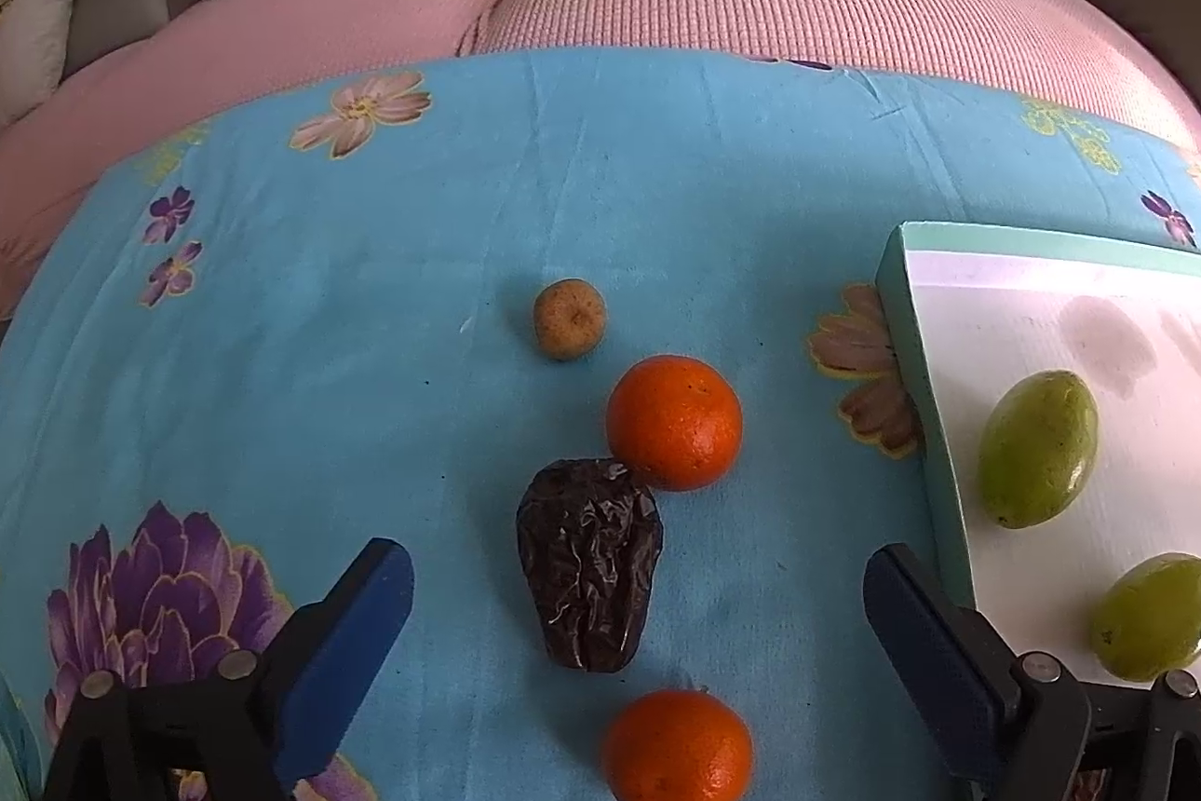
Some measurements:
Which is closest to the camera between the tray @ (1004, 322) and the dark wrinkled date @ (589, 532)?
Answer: The dark wrinkled date is the nearer one.
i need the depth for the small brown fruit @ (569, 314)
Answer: Maybe 183 millimetres.
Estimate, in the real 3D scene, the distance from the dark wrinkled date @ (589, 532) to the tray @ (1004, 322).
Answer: Approximately 176 millimetres.
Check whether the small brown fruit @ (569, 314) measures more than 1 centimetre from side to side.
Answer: yes
